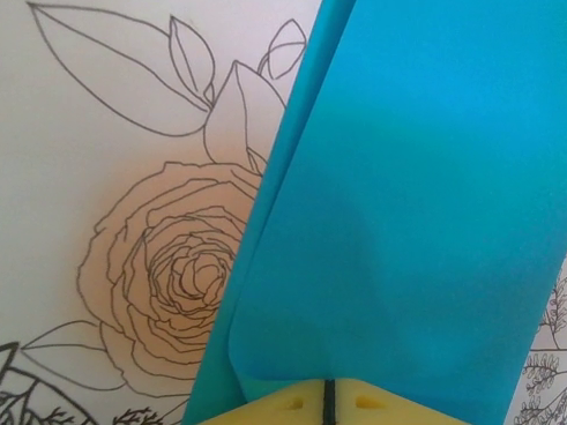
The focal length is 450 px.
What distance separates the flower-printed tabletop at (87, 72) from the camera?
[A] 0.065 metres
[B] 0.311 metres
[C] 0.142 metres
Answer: A
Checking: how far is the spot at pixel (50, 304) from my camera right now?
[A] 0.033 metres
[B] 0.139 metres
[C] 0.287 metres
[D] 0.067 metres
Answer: D
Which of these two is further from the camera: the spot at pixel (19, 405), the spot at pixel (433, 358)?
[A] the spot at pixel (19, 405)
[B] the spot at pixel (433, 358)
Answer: B
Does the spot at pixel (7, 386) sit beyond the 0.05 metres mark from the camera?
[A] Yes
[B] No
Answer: A
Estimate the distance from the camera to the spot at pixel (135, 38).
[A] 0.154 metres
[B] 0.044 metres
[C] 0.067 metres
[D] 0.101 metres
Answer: C
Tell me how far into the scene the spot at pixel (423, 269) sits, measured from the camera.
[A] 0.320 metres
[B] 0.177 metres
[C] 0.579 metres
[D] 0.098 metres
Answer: D
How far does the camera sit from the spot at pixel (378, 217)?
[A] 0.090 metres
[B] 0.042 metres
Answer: A
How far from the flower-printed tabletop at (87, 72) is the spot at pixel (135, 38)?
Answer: 0.008 metres
